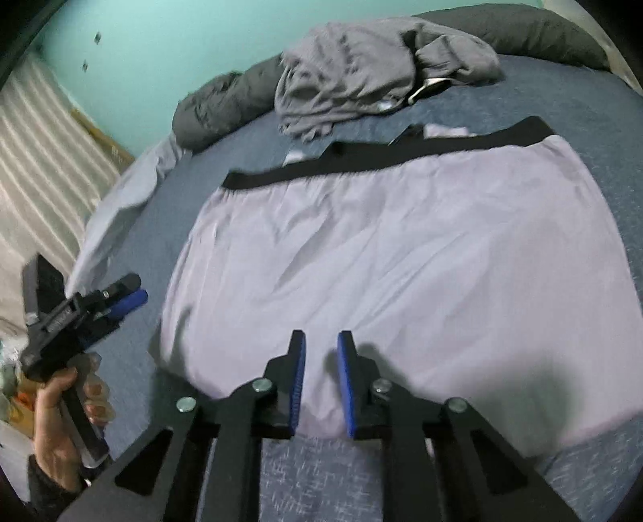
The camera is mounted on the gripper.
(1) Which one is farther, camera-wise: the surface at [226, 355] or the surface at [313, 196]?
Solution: the surface at [313, 196]
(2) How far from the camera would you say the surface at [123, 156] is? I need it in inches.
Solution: about 50 in
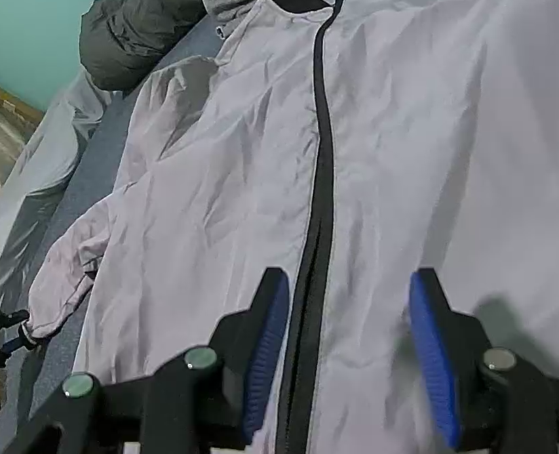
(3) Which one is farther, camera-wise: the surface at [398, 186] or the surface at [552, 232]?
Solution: the surface at [398, 186]
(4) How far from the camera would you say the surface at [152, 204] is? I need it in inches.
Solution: about 15 in
